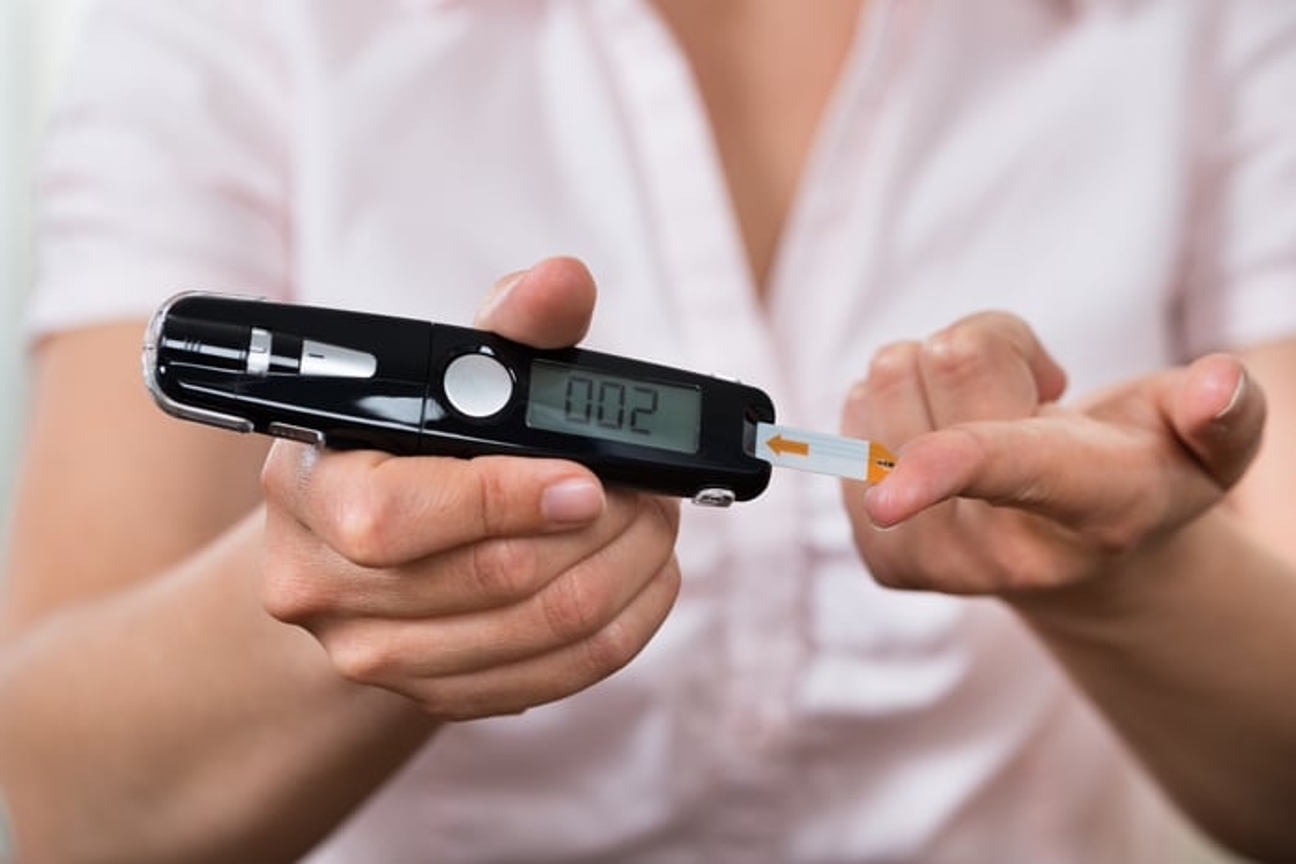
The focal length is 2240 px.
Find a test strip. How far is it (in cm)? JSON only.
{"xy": [822, 452], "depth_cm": 49.2}
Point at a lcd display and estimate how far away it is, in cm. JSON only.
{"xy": [613, 407], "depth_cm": 46.9}
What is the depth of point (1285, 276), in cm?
67.9
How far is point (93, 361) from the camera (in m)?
0.63
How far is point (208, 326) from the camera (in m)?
0.45
